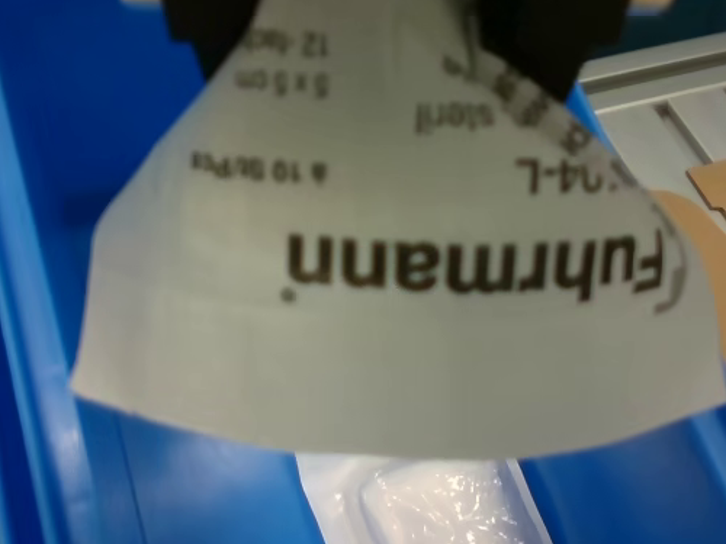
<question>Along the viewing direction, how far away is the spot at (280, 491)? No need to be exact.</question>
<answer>30 cm</answer>
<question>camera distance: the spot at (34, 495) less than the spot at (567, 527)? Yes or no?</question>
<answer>yes</answer>
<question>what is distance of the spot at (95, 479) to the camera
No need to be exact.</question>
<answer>19 cm</answer>
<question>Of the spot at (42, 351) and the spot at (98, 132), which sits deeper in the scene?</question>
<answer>the spot at (98, 132)</answer>
